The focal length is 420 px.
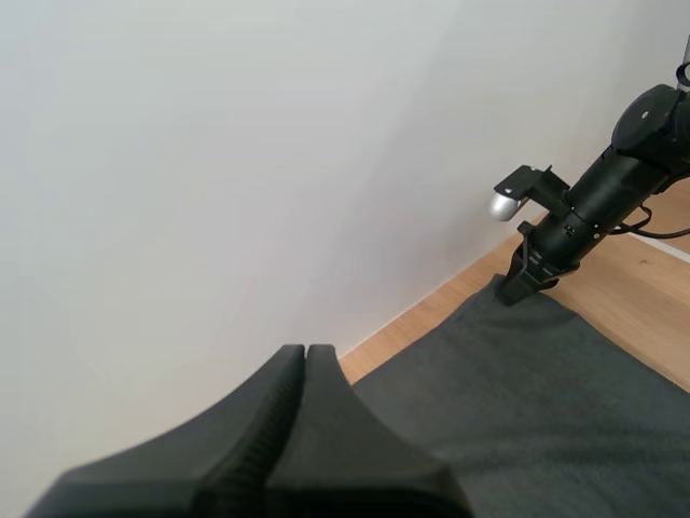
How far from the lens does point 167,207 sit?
0.338m

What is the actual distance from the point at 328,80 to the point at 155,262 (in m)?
0.212

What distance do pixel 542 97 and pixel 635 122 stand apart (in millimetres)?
166

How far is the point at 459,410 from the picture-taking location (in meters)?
0.456

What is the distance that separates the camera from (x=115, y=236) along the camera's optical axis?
32.8cm

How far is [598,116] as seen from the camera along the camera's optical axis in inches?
22.59

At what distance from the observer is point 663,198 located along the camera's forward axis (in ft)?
1.882

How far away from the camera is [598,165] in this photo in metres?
0.385

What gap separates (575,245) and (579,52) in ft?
0.806

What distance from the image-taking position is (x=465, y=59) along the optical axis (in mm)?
410

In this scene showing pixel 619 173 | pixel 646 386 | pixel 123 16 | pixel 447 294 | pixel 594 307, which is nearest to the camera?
pixel 123 16

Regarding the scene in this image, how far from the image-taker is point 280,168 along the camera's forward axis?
14.60 inches

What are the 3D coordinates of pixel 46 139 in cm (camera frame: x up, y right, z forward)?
(7.6, -19.9, 27.1)

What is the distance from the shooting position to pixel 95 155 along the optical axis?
0.951 ft

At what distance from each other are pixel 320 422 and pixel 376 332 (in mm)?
500

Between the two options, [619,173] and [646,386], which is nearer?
[619,173]

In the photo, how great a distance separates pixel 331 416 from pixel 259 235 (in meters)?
0.335

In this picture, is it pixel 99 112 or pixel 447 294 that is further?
pixel 447 294

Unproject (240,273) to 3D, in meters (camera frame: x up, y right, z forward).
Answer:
(-0.017, -0.108, 0.408)

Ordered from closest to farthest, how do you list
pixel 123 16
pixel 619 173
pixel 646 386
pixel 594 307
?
pixel 123 16
pixel 619 173
pixel 646 386
pixel 594 307

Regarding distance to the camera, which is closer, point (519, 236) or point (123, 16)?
point (123, 16)

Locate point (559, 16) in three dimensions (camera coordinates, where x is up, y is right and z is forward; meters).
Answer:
(0.256, 0.221, 0.443)

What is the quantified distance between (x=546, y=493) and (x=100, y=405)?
0.431 m
